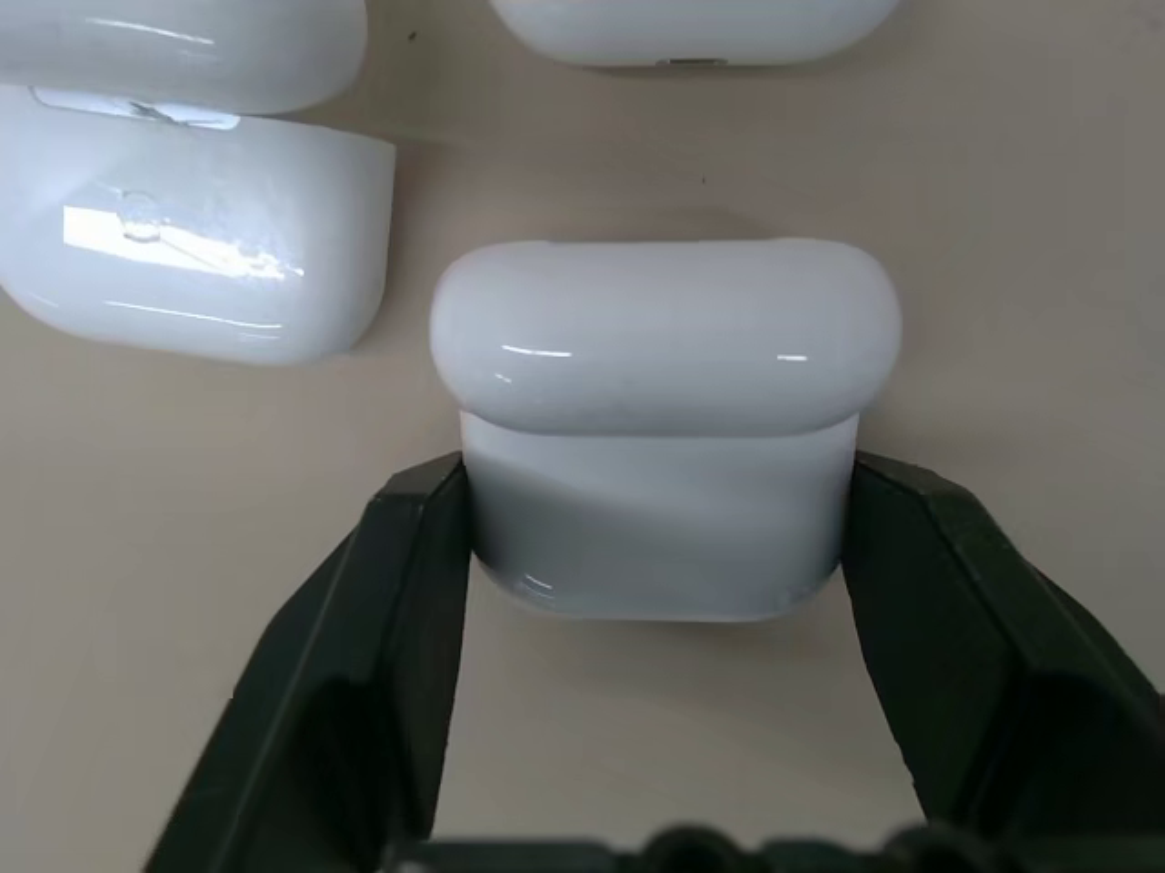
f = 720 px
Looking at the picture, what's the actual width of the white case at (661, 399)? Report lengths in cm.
approx. 4.6 centimetres

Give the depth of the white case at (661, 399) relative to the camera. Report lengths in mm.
approx. 76 millimetres

